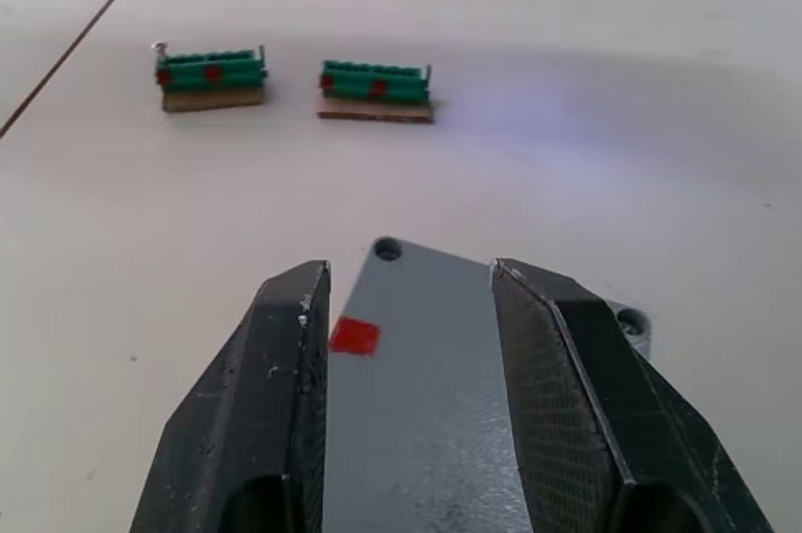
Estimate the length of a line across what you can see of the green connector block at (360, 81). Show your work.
Real span ≈ 4.6 cm
Opposite edges: (320, 79), (427, 86)
Apparent span = √((427 − 320)² + (86 − 79)²) = 107 px
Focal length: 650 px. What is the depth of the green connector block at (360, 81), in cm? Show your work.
Distance from the camera = focal length × real span / apparent span = 650 × 4.6 / 107 = 27.9 cm
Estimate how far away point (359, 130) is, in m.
0.28
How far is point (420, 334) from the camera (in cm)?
15.2
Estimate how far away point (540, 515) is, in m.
0.08
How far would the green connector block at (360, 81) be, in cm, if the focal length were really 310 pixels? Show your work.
Distance from the camera = focal length × real span / apparent span = 310 × 4.6 / 107 = 13.3 cm
